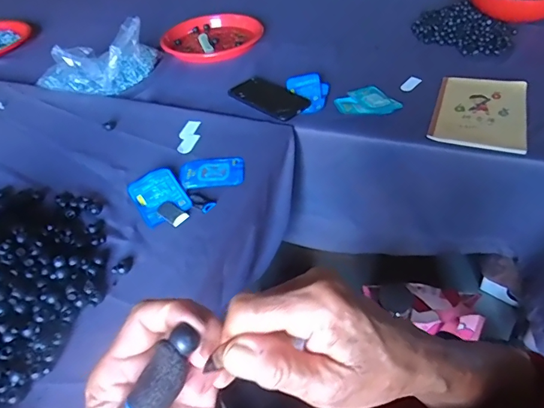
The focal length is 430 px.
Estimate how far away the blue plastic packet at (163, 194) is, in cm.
61.6
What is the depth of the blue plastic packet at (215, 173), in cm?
65.5
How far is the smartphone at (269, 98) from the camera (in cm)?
80.5
